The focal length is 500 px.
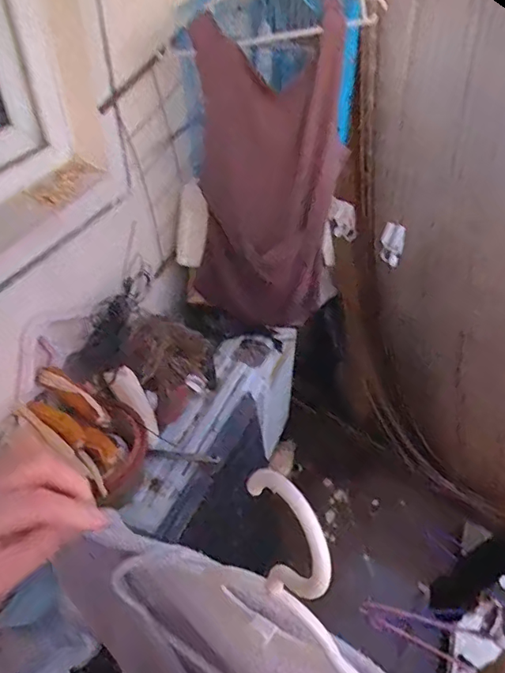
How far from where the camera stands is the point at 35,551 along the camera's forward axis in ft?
0.985

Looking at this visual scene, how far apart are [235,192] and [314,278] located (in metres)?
0.258

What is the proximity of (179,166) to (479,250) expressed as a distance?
0.739 metres

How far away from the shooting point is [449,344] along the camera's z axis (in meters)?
1.354

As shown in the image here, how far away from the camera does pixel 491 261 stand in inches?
48.24

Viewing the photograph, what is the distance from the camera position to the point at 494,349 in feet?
4.236

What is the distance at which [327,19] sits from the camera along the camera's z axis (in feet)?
2.772

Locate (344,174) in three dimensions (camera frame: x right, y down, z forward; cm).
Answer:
(23.5, -41.6, 130.4)

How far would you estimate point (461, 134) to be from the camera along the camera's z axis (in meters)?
1.124

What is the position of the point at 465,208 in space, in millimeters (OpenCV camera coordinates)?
(501, -301, 1192)

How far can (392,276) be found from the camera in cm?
132.3

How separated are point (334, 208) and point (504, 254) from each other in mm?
432

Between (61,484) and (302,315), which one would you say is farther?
(302,315)

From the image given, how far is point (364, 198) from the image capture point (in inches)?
50.42

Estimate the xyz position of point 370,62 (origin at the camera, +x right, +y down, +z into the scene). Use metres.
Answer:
(0.255, -0.592, 1.105)

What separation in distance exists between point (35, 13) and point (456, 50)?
822 mm

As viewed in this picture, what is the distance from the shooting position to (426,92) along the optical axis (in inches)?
43.80

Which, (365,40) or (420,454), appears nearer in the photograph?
(365,40)

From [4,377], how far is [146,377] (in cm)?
23.8

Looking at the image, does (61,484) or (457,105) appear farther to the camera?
(457,105)

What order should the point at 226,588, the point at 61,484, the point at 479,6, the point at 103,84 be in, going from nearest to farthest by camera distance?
the point at 226,588 → the point at 61,484 → the point at 103,84 → the point at 479,6

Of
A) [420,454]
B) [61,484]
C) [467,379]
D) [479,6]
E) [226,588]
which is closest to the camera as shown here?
[226,588]

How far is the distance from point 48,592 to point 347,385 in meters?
1.052
